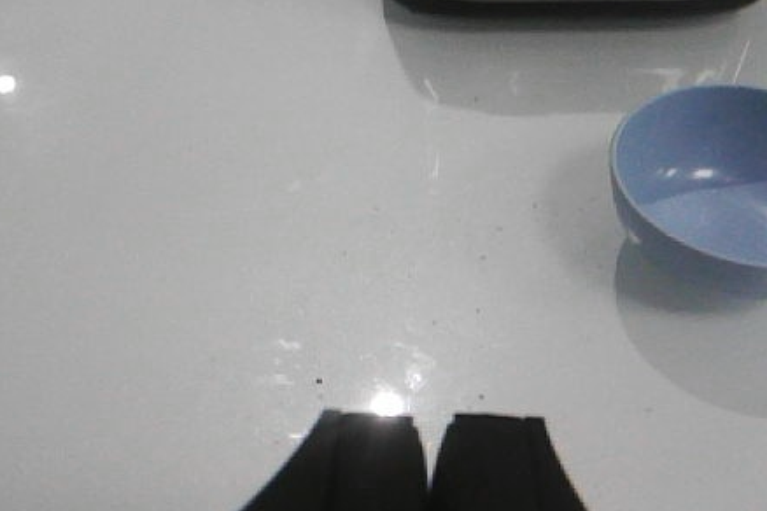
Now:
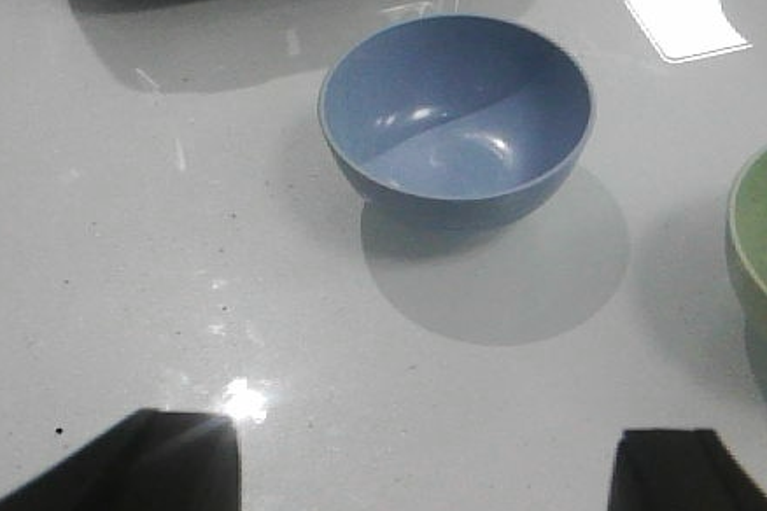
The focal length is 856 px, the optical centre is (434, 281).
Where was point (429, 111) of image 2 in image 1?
[712, 172]
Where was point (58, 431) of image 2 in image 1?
[318, 381]
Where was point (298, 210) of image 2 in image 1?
[560, 238]
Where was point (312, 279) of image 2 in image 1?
[563, 304]
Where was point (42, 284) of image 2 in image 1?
[324, 250]
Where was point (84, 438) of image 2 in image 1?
[338, 393]
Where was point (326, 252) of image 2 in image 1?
[580, 283]
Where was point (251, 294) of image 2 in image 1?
[504, 304]
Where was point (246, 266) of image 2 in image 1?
[503, 278]
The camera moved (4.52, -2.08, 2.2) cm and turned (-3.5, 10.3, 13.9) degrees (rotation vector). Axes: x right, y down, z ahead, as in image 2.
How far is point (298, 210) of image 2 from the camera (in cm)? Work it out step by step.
Match in image 1: (560, 238)
Lens distortion: small
With the camera's turn undone = (560, 238) rotated by (3.5, -10.3, -13.9) degrees = (387, 176)
Parallax in x = 387 - 298 = 89 px
Pixels from centre = 387 - 434 = -47 px
Depth = (focal length · move right - pixels from centre · move ahead) / parallax = (856 · 4.52 - (-47) · 2.2) / 89 = (3869.12 - (-103.4)) / 89 = 3972.52 / 89 = 44.6 cm
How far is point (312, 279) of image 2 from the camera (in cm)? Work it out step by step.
Match in image 1: (563, 304)
Lens distortion: small
With the camera's turn undone = (563, 304) rotated by (3.5, -10.3, -13.9) degrees = (405, 239)
Parallax in x = 405 - 312 = 93 px
Pixels from centre = 405 - 434 = -29 px
Depth = (focal length · move right - pixels from centre · move ahead) / parallax = (856 · 4.52 - (-29) · 2.2) / 93 = (3869.12 - (-63.8)) / 93 = 3932.92 / 93 = 42.3 cm
